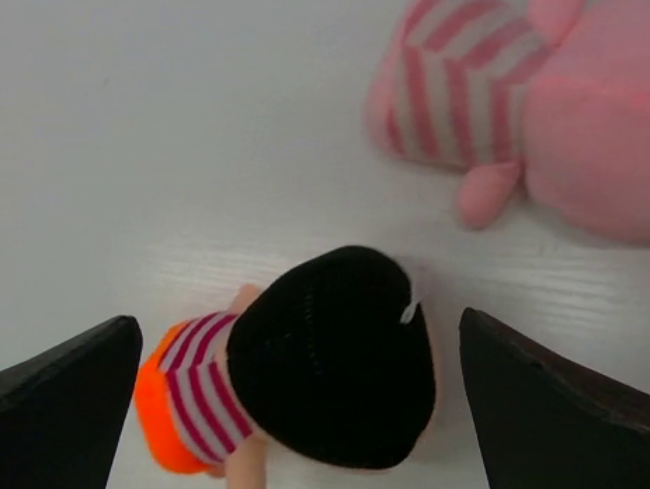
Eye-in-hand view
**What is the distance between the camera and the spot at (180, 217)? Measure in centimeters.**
37.7

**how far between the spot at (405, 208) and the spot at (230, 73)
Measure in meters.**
0.153

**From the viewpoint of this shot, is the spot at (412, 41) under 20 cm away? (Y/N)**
N

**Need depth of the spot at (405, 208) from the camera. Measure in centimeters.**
33.0

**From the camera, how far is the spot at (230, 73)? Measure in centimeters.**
37.7

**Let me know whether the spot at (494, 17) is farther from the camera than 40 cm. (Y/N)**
N

